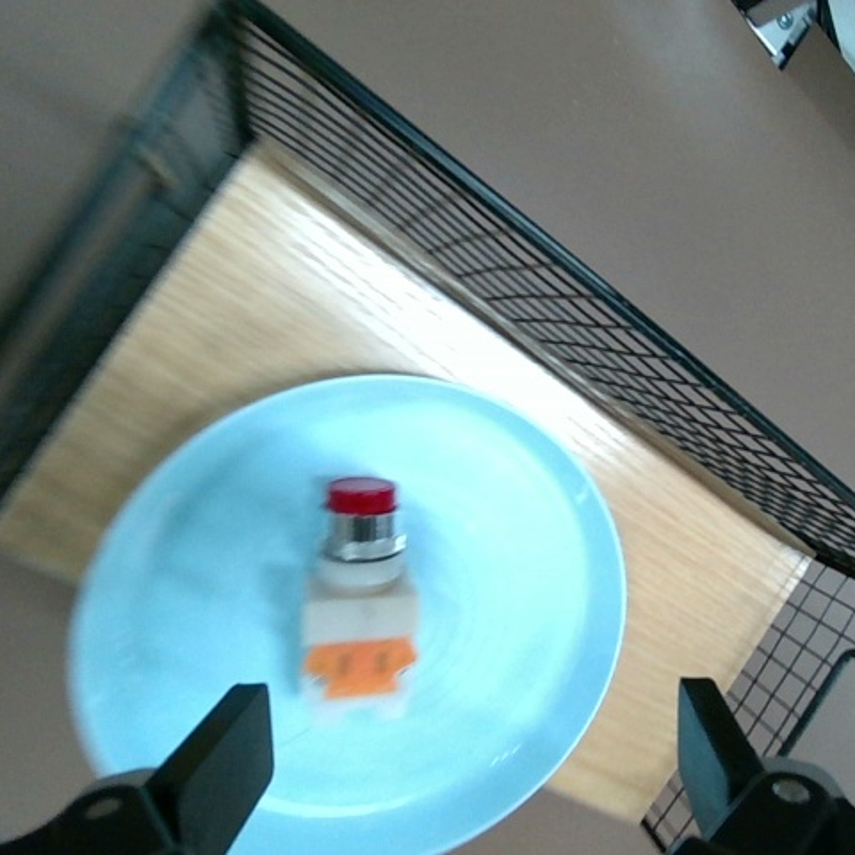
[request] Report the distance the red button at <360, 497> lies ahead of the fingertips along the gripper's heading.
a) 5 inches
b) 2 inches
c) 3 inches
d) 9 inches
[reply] c
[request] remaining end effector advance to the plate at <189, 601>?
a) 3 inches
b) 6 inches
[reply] a
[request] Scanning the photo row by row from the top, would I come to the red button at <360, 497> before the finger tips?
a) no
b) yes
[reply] b
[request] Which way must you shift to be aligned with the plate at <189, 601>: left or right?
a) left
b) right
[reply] a
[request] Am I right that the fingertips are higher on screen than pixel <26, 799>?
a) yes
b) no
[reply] a
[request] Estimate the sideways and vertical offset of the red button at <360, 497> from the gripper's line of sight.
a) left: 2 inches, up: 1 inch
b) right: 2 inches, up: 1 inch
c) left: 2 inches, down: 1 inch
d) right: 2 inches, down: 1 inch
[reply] a
